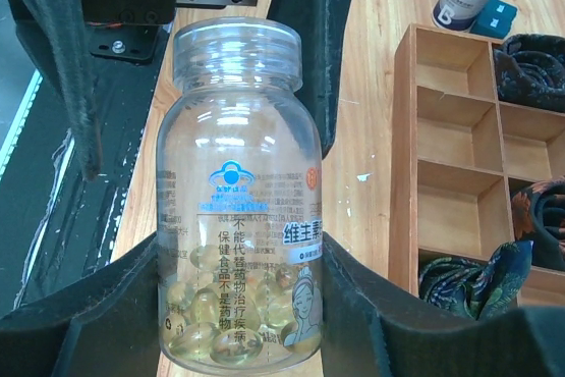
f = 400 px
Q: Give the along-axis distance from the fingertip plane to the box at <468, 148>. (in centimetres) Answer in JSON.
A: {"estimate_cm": 22.3}
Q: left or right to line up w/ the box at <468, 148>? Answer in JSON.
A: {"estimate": "right"}
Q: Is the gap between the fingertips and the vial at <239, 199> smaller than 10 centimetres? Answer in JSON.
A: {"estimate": true}
